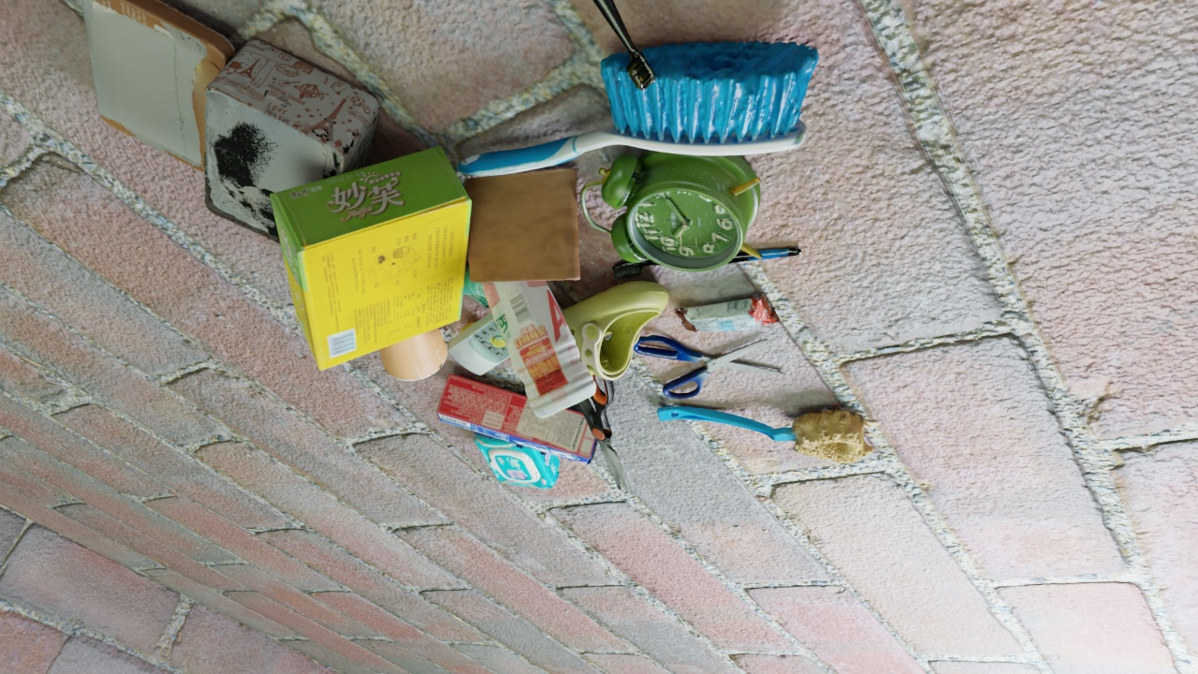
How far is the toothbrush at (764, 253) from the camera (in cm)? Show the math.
Edges: (613, 271), (798, 247)
True size across the view ≈ 18.0 cm
Size in pixels = sqrt((798 - 613)^2 + (271 - 247)^2) = 187 px
Focal length ≈ 860 px
Depth = focal length * true size / size in pixels = 860 * 18.0 / 187 = 82.8 cm
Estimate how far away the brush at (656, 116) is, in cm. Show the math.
Edges: (458, 163), (803, 134)
True size across the view ≈ 27.5 cm
Size in pixels = sqrt((803 - 458)^2 + (163 - 134)^2) = 346 px
Depth = focal length * true size / size in pixels = 860 * 27.5 / 346 = 68.4 cm
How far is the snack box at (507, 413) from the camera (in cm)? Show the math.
Edges: (441, 395), (595, 442)
True size across the view ≈ 20.8 cm
Size in pixels = sqrt((595 - 441)^2 + (442 - 395)^2) = 161 px
Depth = focal length * true size / size in pixels = 860 * 20.8 / 161 = 111.1 cm
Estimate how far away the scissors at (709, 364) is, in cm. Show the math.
Edges: (634, 348), (781, 372)
True size across the view ≈ 16.6 cm
Size in pixels = sqrt((781 - 634)^2 + (372 - 348)^2) = 149 px
Depth = focal length * true size / size in pixels = 860 * 16.6 / 149 = 95.8 cm
